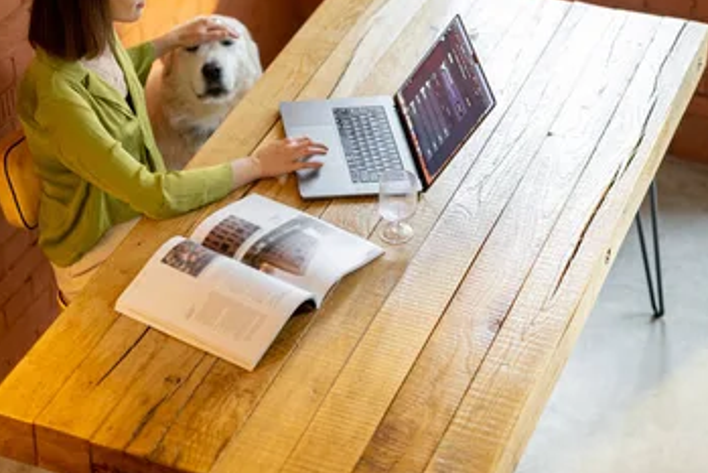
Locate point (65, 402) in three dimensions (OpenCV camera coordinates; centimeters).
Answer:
(-46, 27, 255)

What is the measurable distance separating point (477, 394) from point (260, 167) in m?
0.69

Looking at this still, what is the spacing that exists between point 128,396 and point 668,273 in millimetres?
1952

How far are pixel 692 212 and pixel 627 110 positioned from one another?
3.64ft

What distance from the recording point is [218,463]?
2448 millimetres

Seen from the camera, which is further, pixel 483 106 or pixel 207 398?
pixel 483 106

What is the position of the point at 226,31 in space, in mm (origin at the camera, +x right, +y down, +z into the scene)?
(-274, -439, 3400)

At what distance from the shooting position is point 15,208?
10.1 ft

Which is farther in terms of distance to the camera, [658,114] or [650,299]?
[650,299]

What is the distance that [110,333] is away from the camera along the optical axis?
8.82 ft

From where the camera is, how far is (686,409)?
3.70 metres

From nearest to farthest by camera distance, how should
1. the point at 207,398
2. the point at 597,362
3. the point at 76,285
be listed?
the point at 207,398
the point at 76,285
the point at 597,362

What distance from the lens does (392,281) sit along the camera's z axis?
2840 mm

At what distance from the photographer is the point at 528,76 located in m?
3.43

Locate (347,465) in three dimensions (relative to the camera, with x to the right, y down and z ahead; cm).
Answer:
(-1, 35, 245)

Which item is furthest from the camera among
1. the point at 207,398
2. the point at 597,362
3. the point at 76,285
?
the point at 597,362

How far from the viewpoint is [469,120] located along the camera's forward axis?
3260 millimetres

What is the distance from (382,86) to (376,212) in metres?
0.44

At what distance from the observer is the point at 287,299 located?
2.68m

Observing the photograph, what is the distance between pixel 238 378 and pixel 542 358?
1.67 feet

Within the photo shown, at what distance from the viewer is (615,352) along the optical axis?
12.7ft

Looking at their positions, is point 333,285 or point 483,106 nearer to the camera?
point 333,285

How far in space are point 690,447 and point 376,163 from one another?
1.05 m
